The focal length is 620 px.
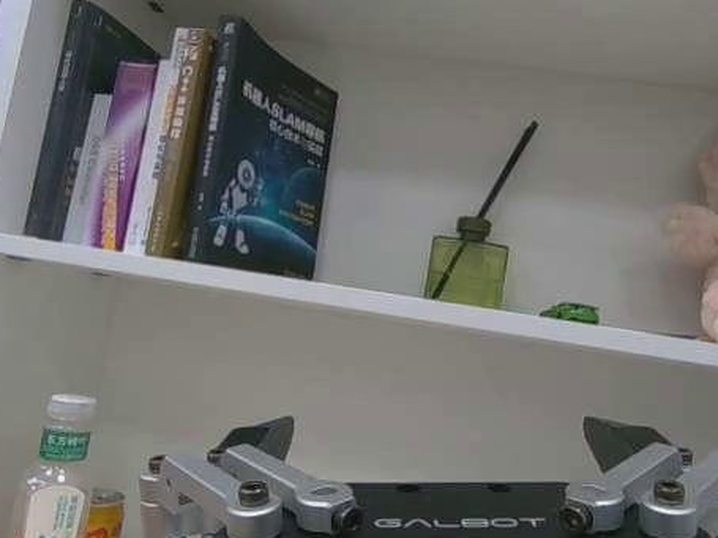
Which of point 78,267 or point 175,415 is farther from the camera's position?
point 175,415

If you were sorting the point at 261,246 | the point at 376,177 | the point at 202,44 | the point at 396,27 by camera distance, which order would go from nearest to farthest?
the point at 202,44, the point at 261,246, the point at 396,27, the point at 376,177

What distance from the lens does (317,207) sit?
29.51 inches

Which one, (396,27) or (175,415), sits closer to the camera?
(396,27)

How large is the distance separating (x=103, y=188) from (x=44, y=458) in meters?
0.259

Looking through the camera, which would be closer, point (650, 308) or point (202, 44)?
point (202, 44)

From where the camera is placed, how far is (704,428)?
26.27 inches

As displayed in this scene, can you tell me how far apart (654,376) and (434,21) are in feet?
1.535

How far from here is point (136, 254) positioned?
61.1cm

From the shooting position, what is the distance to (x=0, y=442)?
0.643 metres

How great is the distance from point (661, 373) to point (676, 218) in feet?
0.608

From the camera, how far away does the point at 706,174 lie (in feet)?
2.165

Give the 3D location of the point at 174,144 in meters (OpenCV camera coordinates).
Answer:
(-0.174, -0.118, 0.606)

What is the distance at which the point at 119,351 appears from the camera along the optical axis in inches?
31.33

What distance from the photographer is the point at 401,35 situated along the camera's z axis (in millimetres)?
726

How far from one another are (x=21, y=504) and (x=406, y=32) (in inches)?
24.19

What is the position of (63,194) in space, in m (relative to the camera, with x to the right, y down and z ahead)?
(-0.297, -0.075, 0.653)

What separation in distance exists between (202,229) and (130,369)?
28.7 cm

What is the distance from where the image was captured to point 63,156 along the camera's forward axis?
650mm

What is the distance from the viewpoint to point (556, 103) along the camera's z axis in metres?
0.737

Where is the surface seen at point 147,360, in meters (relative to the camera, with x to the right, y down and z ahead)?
(-0.260, 0.114, 0.788)

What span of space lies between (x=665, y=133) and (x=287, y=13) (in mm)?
463

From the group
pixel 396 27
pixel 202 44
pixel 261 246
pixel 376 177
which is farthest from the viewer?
pixel 376 177
